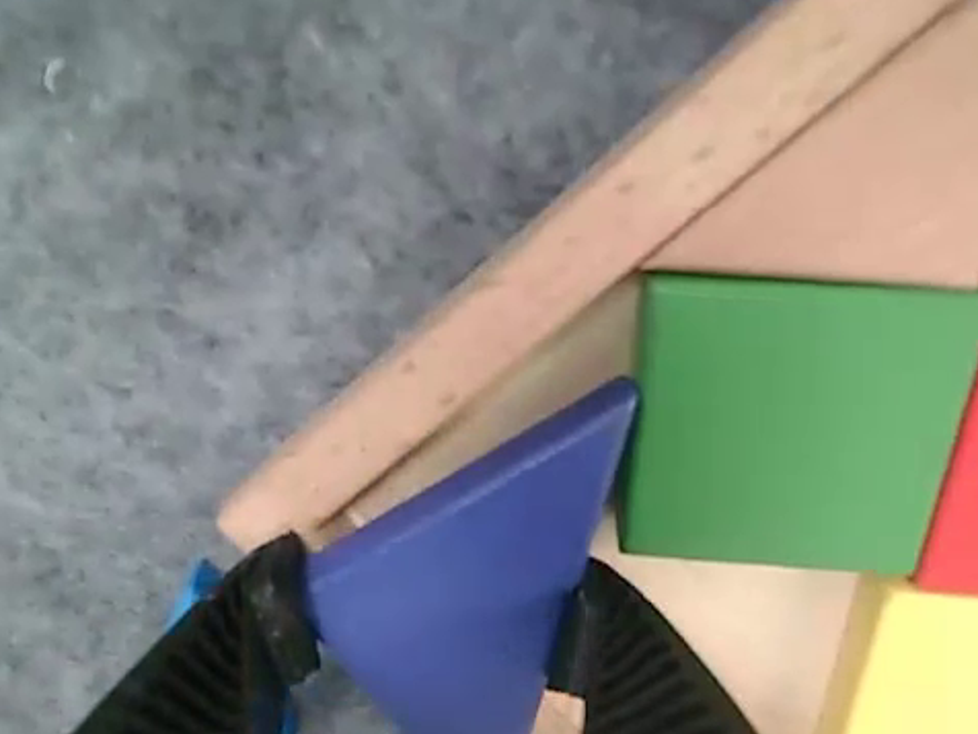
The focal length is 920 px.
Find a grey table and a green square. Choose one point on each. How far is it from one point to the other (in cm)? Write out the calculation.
Grey table: at (44, 212), depth ≈ 11.3 cm
Green square: at (794, 418), depth ≈ 10.9 cm
Gap in the image plane ≈ 9.3 cm
Depth gap = 11.3 - 10.9 = 0.4 cm
Total distance = sqrt(gap in the image plane^2 + depth gap^2) = sqrt(9.3^2 + 0.4^2) = 9.3 cm
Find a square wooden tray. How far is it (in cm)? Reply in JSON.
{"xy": [619, 235], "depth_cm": 10.1}
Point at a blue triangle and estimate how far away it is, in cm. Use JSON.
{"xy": [448, 605], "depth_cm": 11.5}
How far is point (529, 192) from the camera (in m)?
0.109
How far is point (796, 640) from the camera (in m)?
0.133
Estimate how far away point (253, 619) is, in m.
0.108
